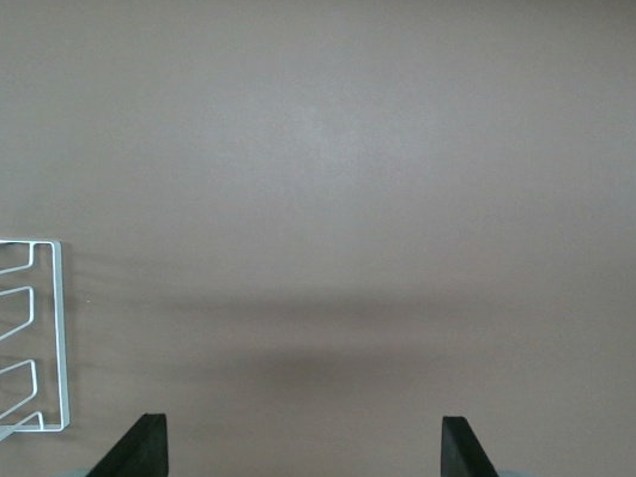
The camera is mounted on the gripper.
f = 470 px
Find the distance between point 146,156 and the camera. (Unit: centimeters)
In camera coordinates, point 146,156 has a depth of 54.6 cm.
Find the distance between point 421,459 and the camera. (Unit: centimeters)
In camera coordinates, point 421,459 has a depth of 56.1 cm.
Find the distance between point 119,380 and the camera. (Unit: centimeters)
In camera coordinates, point 119,380 has a depth of 56.7 cm.
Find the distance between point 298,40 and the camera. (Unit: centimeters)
In camera coordinates, point 298,40 has a depth of 53.0 cm.
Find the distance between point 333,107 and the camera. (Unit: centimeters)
In camera coordinates, point 333,107 has a depth of 53.4 cm.
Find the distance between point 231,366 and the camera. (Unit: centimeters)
In camera coordinates, point 231,366 has a depth of 56.1 cm.
